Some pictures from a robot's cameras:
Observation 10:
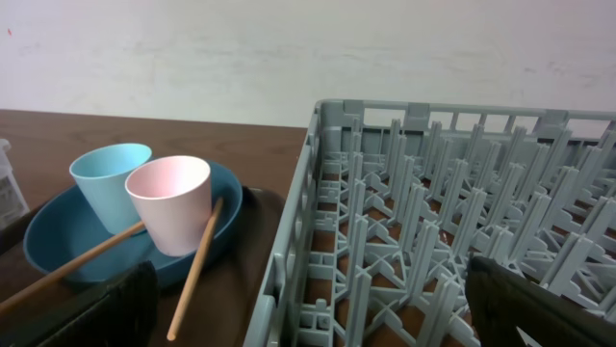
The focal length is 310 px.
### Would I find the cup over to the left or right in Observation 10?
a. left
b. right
a.

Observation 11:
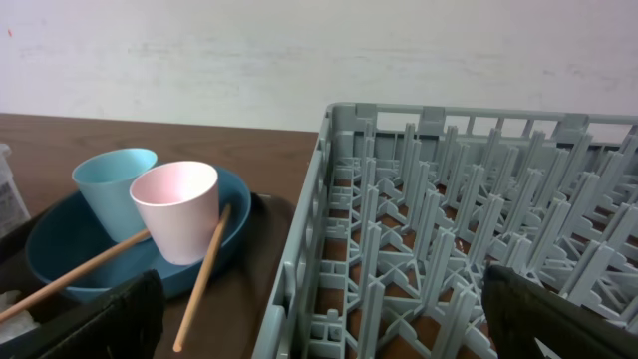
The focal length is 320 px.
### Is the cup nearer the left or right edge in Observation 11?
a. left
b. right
a.

